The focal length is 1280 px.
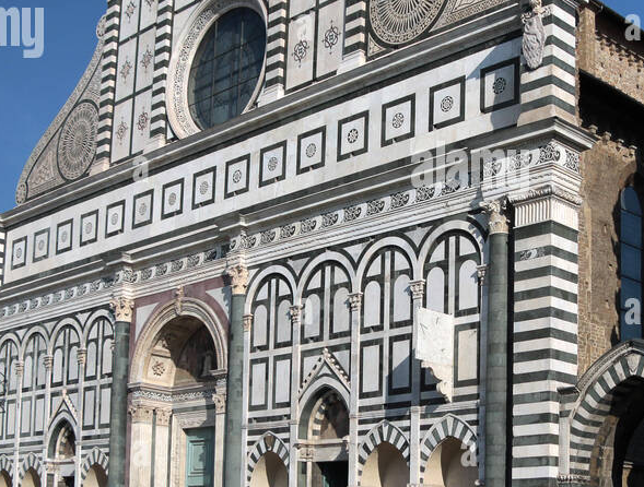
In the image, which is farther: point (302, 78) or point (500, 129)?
point (302, 78)

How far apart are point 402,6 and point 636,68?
5.51 metres

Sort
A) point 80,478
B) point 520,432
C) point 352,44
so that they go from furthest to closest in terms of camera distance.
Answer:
point 80,478
point 352,44
point 520,432

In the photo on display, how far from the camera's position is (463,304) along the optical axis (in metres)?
24.4

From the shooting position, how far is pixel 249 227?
1191 inches

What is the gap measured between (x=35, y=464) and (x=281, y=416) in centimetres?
1151

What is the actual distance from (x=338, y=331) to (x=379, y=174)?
350 cm

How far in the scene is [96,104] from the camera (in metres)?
38.0

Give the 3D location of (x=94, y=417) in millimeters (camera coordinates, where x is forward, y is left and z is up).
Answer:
(34945, 5980, -4619)

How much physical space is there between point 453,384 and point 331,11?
983 centimetres

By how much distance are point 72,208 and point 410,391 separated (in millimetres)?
15886

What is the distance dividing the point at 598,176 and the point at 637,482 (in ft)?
19.8

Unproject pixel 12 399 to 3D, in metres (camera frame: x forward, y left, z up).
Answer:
(38.95, 9.01, -4.56)

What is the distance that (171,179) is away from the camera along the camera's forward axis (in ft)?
110

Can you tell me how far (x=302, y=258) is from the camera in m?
28.6

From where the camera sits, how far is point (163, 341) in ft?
109

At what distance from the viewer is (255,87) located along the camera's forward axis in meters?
31.9

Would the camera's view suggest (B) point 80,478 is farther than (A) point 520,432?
Yes

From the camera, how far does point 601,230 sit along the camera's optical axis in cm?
2475

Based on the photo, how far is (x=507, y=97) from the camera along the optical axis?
954 inches

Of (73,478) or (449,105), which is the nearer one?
(449,105)

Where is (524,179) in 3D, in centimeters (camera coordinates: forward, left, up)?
(2337, -372, 118)

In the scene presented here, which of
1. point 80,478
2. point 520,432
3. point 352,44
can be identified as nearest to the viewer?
point 520,432
